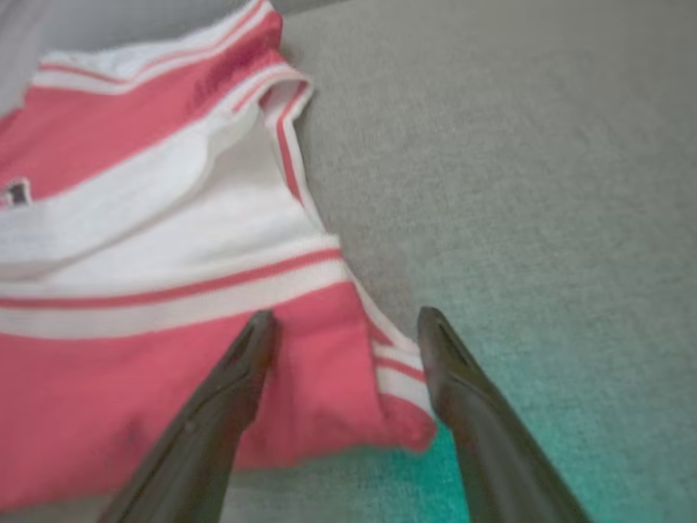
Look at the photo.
Tell me whether the spot at 165,29 is closer to the camera than the spot at 512,400. Answer yes or no.

No.

Tell me whether the spot at 687,504 is closer to the camera than the spot at 376,174. Answer yes or no.

Yes.

Tell me whether the spot at 420,358 is closer to the camera than the spot at 182,452. Answer yes or no.

No.

what depth is the spot at 512,275 at

11.4 cm from the camera.

how far between the spot at 376,174 and the spot at 182,452

Around 11.4 cm, point to point.

